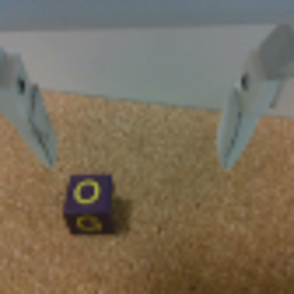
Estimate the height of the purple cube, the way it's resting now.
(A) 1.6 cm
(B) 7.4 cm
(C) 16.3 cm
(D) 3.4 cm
D

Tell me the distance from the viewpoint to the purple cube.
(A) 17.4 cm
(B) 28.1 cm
B

